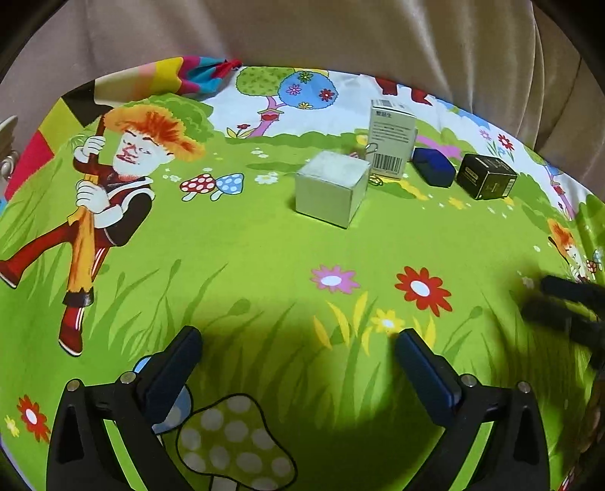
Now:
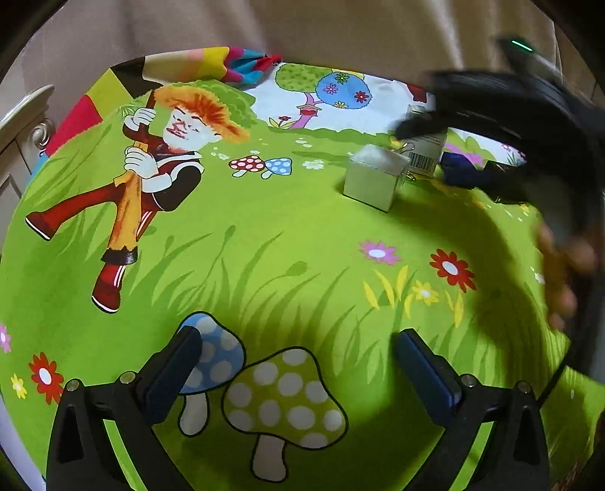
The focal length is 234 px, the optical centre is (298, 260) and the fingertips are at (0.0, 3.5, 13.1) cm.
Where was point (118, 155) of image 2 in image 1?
[70, 190]
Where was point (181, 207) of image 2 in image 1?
[132, 240]
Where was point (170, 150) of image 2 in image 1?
[120, 178]
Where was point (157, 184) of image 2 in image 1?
[108, 218]
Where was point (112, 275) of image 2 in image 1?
[73, 318]
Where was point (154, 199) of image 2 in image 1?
[106, 235]
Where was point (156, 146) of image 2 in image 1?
[106, 176]
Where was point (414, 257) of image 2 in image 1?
[376, 280]
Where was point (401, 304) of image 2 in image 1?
[358, 340]
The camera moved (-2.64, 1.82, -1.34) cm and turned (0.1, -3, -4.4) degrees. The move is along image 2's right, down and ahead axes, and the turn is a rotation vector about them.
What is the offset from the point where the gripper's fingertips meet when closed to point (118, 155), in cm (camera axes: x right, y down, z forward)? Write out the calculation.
In image 1: (70, 190)
Lens distortion: noticeable, but triangulation still works here
With the camera's turn undone = (70, 190) rotated by (-0.1, 3, 4.4) degrees = (98, 178)
Shift in y = 178 - 155 = 23 px
Pixels from centre = 178 - 260 = -82 px
Depth = (focal length * move down - pixels from centre * move ahead) / shift = (234 * 1.82 - (-82) * (-1.34)) / 23 = (425.88 - 109.88) / 23 = 316 / 23 = 13.7 cm
Right of the camera ≈ -15.1 cm
Down from the camera ≈ -8.9 cm
Offset = (right, down, depth) - fingertips = (-15.1, -8.9, 13.7) - (0.0, 3.5, 13.1) = (-15.1, -12.4, 0.6) cm
Would closing now pinch that exact spot? no
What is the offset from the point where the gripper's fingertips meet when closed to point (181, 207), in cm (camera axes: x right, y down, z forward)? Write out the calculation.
In image 1: (132, 240)
Lens distortion: too large to triangulate
Depth ≈ 17.1 cm
Right of the camera ≈ -9.6 cm
Down from the camera ≈ -4.4 cm
Offset = (right, down, depth) - fingertips = (-9.6, -4.4, 17.1) - (0.0, 3.5, 13.1) = (-9.6, -7.9, 4.0) cm
Would closing now pinch that exact spot? no
